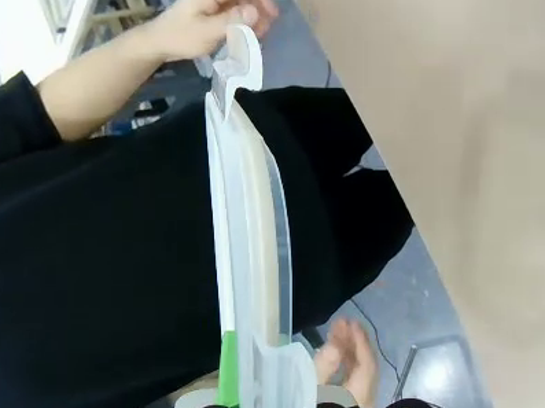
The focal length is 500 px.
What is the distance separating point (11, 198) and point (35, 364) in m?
0.170

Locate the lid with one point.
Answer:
(250, 234)

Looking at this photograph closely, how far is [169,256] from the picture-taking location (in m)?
0.504

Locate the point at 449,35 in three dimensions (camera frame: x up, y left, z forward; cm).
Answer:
(15.0, -15.8, 40.6)

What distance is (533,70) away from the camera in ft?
1.180

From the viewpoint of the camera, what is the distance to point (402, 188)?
1.654 ft

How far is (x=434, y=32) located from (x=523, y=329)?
29.5 cm

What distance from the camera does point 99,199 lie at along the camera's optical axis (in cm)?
49.0

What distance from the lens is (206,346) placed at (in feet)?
1.679

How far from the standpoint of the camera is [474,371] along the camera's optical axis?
1557 mm

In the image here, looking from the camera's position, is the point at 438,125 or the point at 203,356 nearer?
the point at 438,125

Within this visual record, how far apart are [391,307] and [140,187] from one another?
4.634ft

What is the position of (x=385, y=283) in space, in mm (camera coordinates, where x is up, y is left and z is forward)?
(-282, -405, 1741)

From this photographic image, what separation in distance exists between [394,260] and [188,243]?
1280 millimetres

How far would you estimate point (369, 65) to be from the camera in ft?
1.582

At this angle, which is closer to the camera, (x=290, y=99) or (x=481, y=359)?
(x=481, y=359)

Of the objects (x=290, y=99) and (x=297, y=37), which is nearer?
(x=290, y=99)

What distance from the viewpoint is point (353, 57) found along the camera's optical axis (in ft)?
1.617
